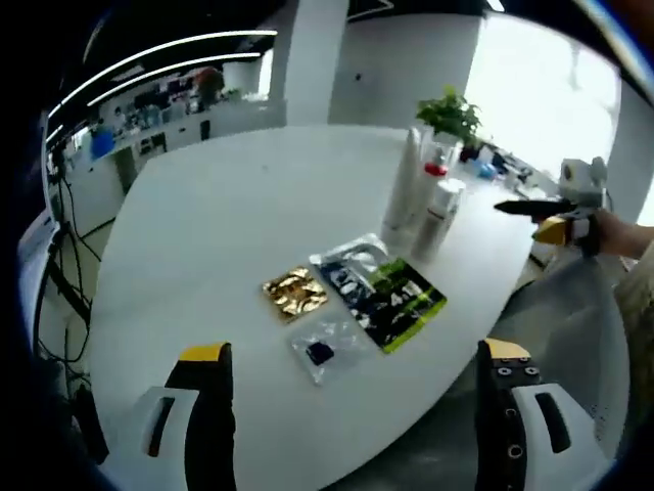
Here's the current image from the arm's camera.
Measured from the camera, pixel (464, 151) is 0.923 metres away.
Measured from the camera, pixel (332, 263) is 0.286 metres away.
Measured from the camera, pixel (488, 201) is 0.586 metres away.
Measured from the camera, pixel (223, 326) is 0.196 metres away.
